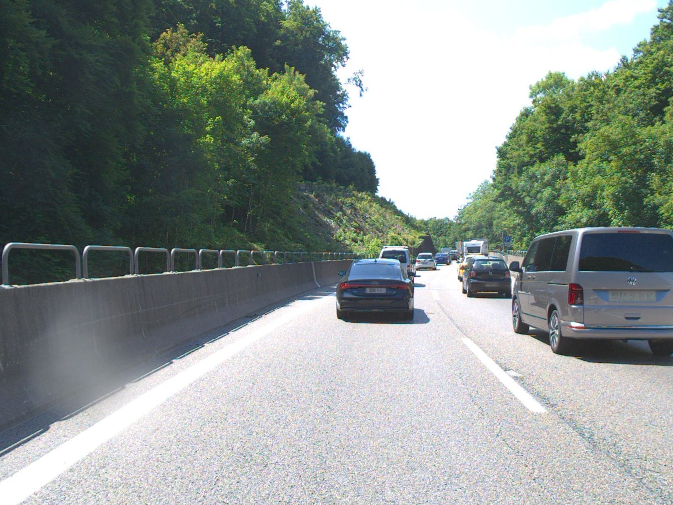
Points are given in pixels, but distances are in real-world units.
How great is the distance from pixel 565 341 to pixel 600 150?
115 feet

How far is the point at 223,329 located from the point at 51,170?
19.6 metres

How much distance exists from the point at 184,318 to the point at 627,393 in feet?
24.7

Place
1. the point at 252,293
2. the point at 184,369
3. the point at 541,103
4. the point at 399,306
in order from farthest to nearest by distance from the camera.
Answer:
the point at 541,103 → the point at 252,293 → the point at 399,306 → the point at 184,369

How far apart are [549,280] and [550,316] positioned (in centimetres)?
61

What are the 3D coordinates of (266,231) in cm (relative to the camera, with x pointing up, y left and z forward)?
(213, 741, 7606)

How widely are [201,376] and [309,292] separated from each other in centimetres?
1911

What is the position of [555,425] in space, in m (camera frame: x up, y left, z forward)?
(-1.47, -1.96, 6.34)

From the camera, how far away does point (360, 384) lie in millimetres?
8331

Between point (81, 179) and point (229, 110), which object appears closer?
point (81, 179)

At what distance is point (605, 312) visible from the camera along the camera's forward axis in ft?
33.3

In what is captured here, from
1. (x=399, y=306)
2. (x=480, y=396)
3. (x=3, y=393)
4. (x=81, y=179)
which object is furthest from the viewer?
(x=81, y=179)

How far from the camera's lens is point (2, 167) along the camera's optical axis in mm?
29954

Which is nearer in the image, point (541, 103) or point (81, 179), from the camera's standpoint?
point (81, 179)

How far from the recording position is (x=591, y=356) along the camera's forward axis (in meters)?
10.8

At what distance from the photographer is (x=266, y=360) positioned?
402 inches

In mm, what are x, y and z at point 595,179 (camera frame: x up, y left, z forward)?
(4422, -16453, 44824)

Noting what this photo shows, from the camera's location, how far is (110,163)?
36.0 meters

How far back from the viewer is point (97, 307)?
28.4 ft

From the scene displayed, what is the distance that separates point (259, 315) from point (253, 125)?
5064cm

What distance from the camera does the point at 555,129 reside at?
72.8m

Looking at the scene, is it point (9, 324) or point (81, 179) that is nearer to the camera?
point (9, 324)

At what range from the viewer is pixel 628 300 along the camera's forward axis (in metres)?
9.70
